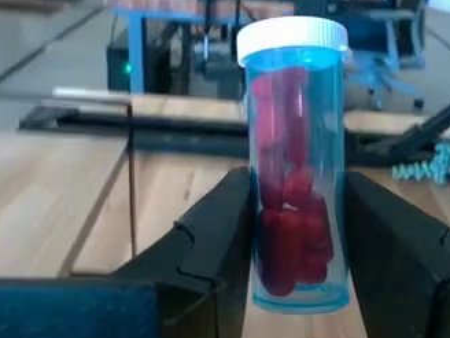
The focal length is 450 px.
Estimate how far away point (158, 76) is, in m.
2.14
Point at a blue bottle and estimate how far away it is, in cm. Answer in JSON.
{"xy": [292, 48], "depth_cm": 9.7}
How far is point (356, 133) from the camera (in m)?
0.67
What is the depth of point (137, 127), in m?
0.64
